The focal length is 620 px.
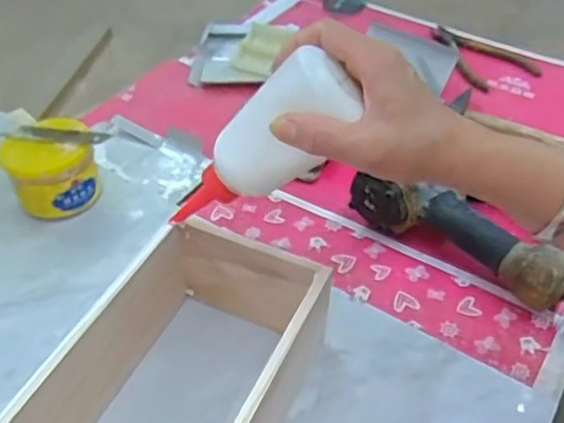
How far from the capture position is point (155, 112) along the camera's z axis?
29.75 inches

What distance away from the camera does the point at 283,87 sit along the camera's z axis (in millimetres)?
373

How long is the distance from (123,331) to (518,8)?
2.577 ft

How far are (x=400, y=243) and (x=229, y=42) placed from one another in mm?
421

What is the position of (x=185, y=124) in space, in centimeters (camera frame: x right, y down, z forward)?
(-11.4, -10.3, 73.8)

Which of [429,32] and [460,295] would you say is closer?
[460,295]

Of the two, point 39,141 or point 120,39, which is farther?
point 120,39

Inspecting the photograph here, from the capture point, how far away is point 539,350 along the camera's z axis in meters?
0.494

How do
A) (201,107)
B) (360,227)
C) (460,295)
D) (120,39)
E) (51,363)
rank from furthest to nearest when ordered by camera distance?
1. (120,39)
2. (201,107)
3. (360,227)
4. (460,295)
5. (51,363)

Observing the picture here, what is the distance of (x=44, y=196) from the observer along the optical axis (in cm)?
55.3

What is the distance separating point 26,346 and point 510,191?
14.54 inches

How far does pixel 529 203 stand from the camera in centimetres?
38.0

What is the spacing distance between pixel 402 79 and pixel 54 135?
0.337 metres

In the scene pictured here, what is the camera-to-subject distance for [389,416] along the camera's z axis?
0.444 metres

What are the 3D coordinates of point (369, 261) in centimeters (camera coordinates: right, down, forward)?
(7.9, 4.6, 56.6)

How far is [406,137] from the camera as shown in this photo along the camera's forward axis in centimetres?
36.7

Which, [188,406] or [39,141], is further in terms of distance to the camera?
[39,141]

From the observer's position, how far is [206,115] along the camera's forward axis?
0.741 m

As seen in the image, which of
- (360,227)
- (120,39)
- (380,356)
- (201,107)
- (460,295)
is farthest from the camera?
(120,39)

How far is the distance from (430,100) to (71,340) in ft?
0.970

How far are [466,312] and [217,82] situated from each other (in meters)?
0.420

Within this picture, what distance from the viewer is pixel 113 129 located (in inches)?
27.35

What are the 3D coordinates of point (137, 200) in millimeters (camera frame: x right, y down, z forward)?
(-138, -10, 596)
